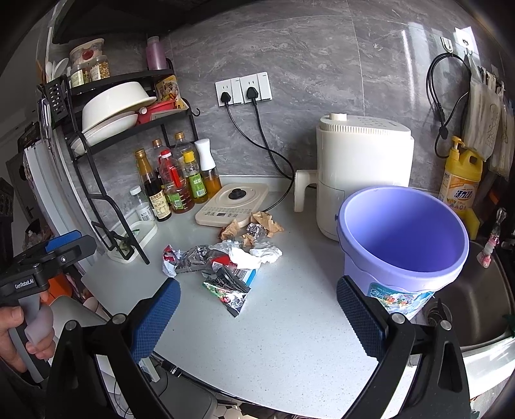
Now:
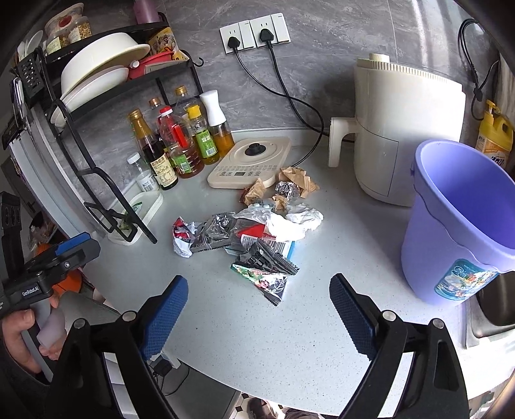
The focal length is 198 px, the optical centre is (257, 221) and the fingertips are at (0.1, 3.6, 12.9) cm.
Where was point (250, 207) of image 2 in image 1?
[224, 242]
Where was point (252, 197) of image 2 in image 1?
[227, 234]
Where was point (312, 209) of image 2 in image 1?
[272, 247]
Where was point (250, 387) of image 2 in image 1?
[208, 376]
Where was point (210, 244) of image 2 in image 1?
[190, 267]
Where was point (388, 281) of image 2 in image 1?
[329, 304]
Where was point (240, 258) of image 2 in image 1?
[209, 278]
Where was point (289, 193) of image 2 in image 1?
[256, 233]
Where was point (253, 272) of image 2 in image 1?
[219, 290]
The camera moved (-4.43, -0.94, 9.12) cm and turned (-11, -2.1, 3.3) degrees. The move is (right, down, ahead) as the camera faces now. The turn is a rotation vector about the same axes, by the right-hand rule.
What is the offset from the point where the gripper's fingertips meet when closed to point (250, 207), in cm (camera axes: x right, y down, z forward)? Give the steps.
Same point in image 1: (224, 242)
Lens distortion: too large to triangulate
Estimated depth: about 33.0 cm
Right of the camera = (x - centre x) * depth / focal length = (250 - 257) * 33.0 / 198 = -1.2 cm
Down from the camera = (y - centre y) * depth / focal length = (207 - 221) * 33.0 / 198 = -2.3 cm
From the fingertips = (right, down, depth) - fingertips = (-1.2, -2.3, 33.0) - (0.1, 3.6, 12.9) = (-1.3, -5.9, 20.1) cm
Between the fingers? no
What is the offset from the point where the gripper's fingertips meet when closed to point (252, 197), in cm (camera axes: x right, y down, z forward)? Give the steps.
Same point in image 1: (227, 234)
Lens distortion: small
With the camera's turn undone = (227, 234) rotated by (11, 2.1, -3.3) degrees = (234, 197)
Disparity in x = 234 - 252 = -18 px
Pixels from centre = 234 - 257 = -23 px
Depth = (focal length * move right - pixels from centre * move ahead) / disparity = (198 * (-4.43) - (-23) * 9.12) / (-18) = (-877.14 - (-209.76)) / (-18) = -667.38 / (-18) = 37.1 cm
Right of the camera = (x - centre x) * depth / focal length = (252 - 257) * 37.1 / 198 = -0.9 cm
Down from the camera = (y - centre y) * depth / focal length = (197 - 221) * 37.1 / 198 = -4.5 cm
From the fingertips = (right, down, depth) - fingertips = (-0.9, -4.5, 37.1) - (0.1, 3.6, 12.9) = (-1.0, -8.1, 24.2) cm
Between the fingers? no
